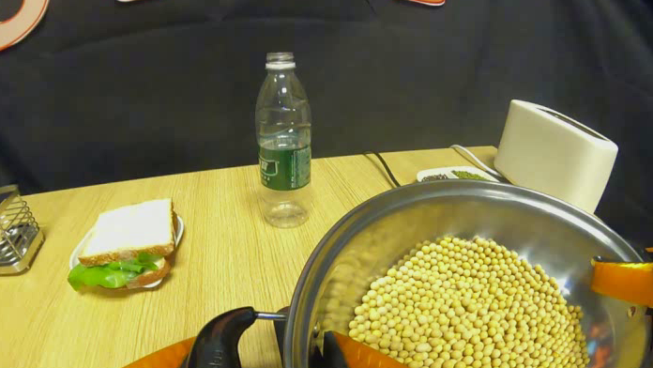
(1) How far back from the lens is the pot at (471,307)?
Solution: ~17.9cm
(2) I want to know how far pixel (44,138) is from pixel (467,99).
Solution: ~101.0cm
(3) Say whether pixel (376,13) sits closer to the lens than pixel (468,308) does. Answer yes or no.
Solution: no
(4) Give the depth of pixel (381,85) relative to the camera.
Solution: ~60.3cm
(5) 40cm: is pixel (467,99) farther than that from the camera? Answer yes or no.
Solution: yes
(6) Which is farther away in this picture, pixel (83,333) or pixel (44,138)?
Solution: pixel (44,138)
